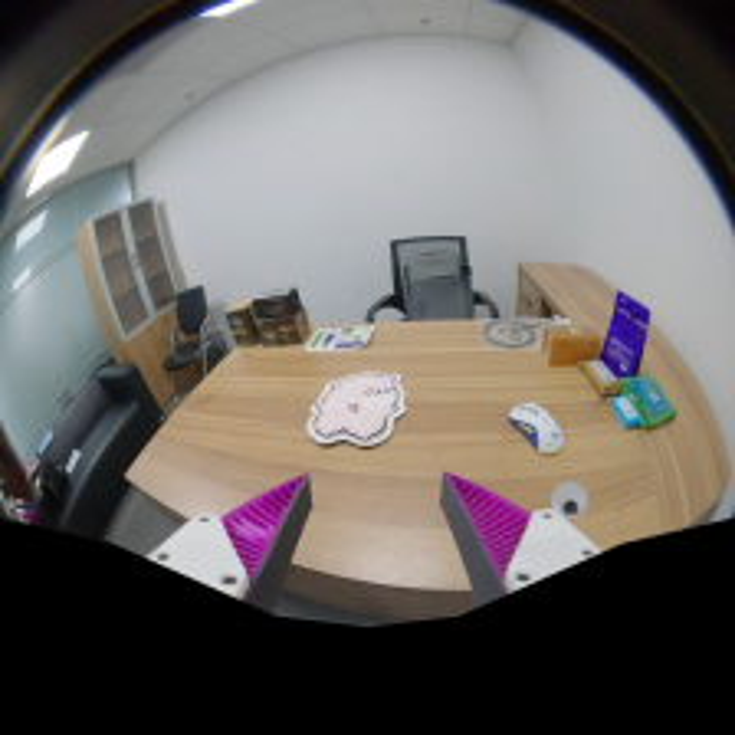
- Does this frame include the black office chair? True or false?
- True
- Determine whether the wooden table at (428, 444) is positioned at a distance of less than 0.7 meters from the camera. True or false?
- True
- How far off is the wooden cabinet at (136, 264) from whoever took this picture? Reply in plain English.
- The camera is separated from the wooden cabinet at (136, 264) by 1.67 meters.
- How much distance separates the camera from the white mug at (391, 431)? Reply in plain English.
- No white mug in view, so I can't say.
